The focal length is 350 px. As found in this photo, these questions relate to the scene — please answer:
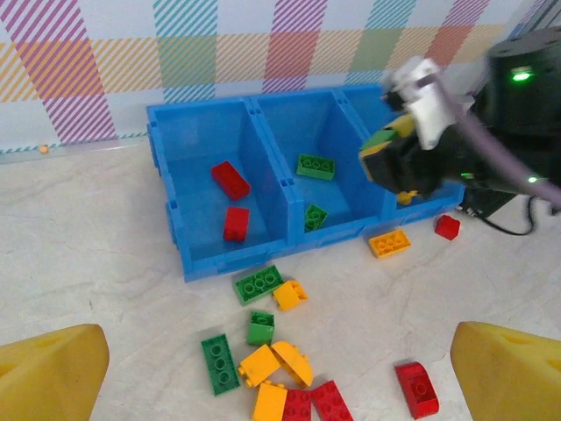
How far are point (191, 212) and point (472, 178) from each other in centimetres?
38.0

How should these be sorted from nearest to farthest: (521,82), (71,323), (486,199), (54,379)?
(54,379) → (521,82) → (71,323) → (486,199)

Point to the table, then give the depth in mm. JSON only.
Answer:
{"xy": [88, 263], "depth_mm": 463}

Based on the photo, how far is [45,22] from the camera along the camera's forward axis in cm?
42.4

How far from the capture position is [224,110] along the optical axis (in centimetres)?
52.1

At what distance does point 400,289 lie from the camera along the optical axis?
0.52 meters

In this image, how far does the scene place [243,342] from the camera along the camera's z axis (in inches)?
17.45

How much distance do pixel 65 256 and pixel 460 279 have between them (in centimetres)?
59.3

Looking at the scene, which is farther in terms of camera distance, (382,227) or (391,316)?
(382,227)

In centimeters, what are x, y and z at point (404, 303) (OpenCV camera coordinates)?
(19.3, 13.7, 51.3)

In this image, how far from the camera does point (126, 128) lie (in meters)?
0.59

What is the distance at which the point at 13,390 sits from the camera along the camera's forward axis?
0.06m

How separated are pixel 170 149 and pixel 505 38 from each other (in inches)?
29.89

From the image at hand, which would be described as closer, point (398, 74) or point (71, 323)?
point (398, 74)

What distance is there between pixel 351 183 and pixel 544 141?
1.059 ft

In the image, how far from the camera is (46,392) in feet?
0.23

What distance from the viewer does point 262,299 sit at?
477 mm

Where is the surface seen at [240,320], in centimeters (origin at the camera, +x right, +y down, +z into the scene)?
(-4.7, 14.5, 45.8)
